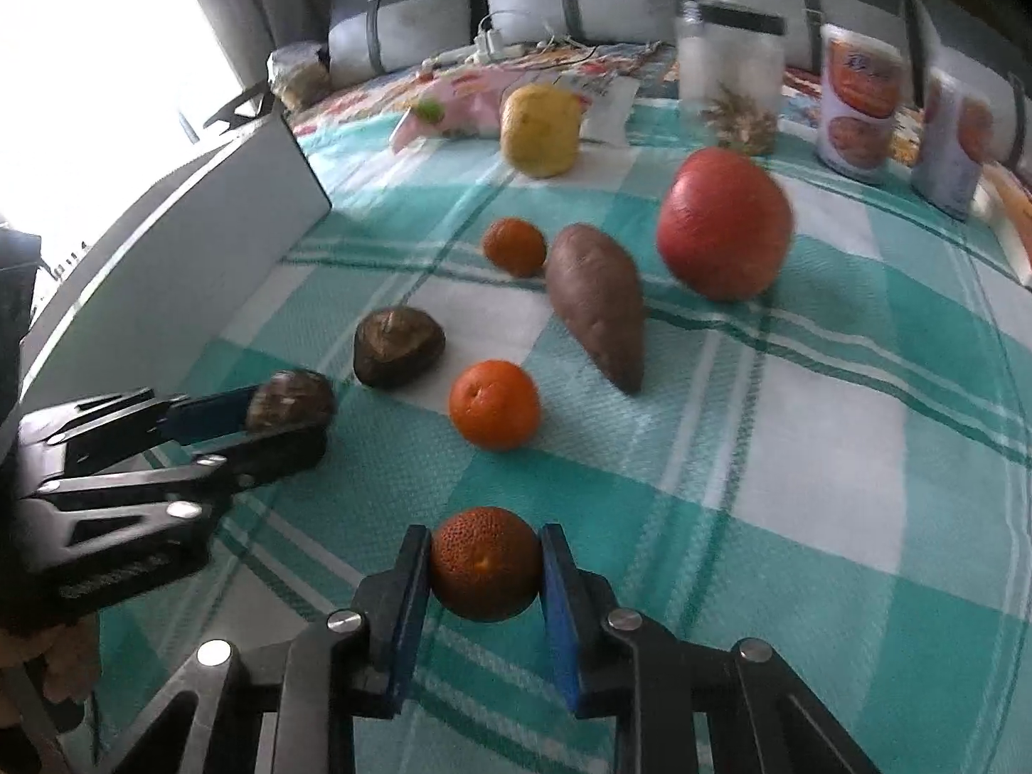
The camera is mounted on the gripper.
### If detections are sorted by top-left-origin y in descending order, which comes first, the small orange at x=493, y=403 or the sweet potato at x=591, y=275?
The small orange.

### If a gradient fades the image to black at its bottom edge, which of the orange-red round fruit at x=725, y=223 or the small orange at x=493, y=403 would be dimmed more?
The small orange.

